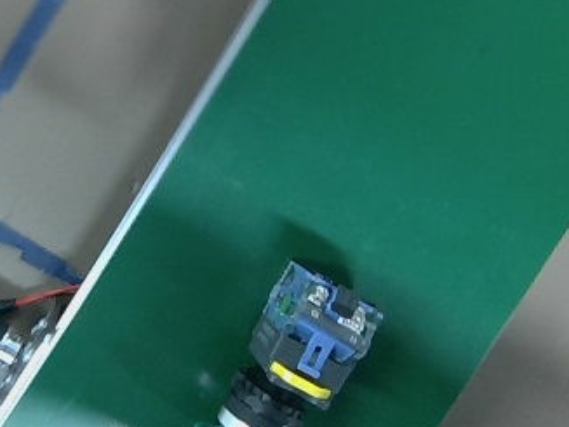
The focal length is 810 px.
The distance between the lens and point <65, 9> is 35 cm.
The camera is separated from point <33, 424> by 30 cm.
Measured from the camera, the closer of point <0, 169> and point <340, 4> is point <340, 4>.
